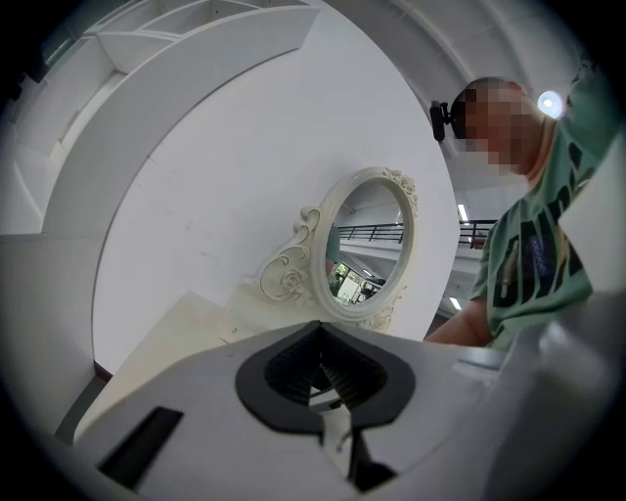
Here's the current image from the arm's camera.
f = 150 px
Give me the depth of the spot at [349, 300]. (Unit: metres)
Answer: ~0.595 metres
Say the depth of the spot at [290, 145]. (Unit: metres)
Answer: ~0.423 metres
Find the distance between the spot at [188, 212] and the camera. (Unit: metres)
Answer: ~0.334 metres
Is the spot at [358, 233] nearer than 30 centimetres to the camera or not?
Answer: no
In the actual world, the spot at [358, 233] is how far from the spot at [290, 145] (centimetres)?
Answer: ~41.3 centimetres
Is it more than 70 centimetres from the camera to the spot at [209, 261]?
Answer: no
